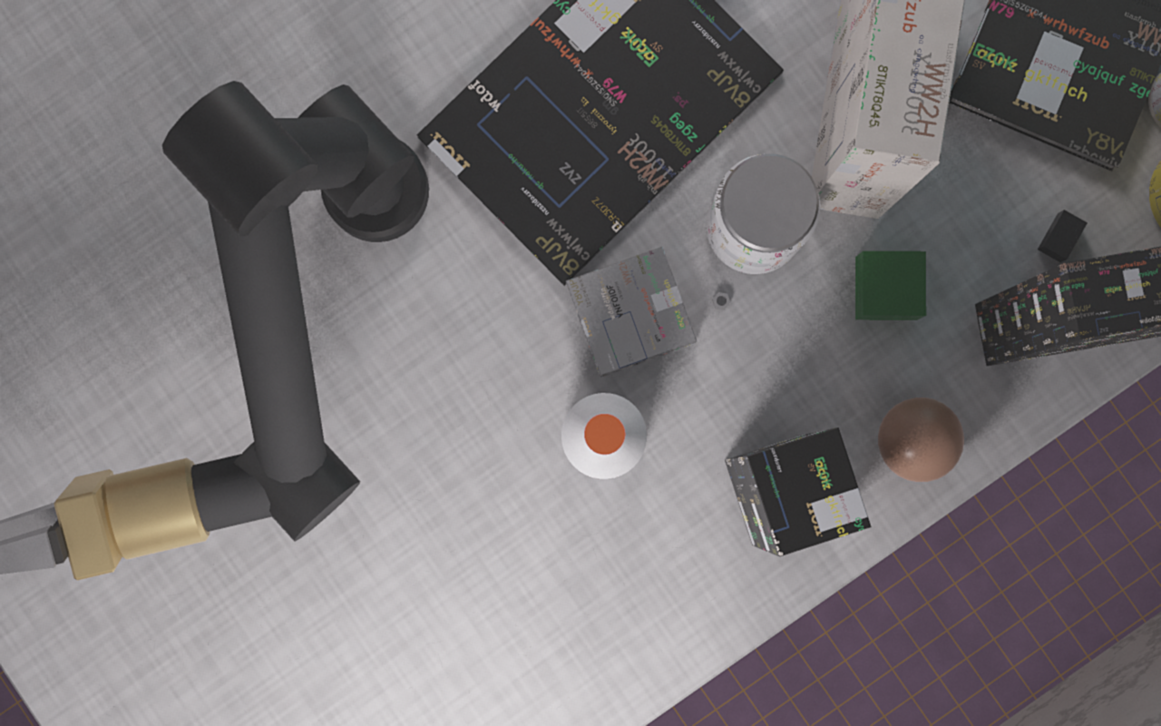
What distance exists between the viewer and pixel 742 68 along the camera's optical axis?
57.29 inches

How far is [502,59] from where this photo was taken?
145.7 cm

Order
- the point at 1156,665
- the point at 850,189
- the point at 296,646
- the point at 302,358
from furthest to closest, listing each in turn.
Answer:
the point at 1156,665, the point at 296,646, the point at 850,189, the point at 302,358

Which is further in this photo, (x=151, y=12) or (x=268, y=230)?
(x=151, y=12)

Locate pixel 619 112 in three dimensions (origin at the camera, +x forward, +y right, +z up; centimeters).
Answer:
(145.3, 3.2, 20.2)

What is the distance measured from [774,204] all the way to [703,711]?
97.1 centimetres

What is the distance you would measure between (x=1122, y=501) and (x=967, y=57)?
2.899ft

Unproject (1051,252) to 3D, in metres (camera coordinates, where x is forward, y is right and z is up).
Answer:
(1.439, 0.378, 0.088)

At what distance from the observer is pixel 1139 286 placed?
46.23 inches

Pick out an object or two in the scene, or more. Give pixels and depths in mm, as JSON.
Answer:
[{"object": "jar", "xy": [763, 213], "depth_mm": 1328}, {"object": "block", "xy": [890, 285], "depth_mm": 1412}]

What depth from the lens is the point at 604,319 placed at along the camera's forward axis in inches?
56.15

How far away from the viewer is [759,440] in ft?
4.75

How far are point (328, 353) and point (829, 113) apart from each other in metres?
0.44

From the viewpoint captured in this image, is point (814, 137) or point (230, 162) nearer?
point (230, 162)

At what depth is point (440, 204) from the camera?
146.0cm

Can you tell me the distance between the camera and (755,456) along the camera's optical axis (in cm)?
123.4

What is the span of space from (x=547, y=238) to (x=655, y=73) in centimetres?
16.0

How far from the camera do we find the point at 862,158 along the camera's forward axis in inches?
48.31
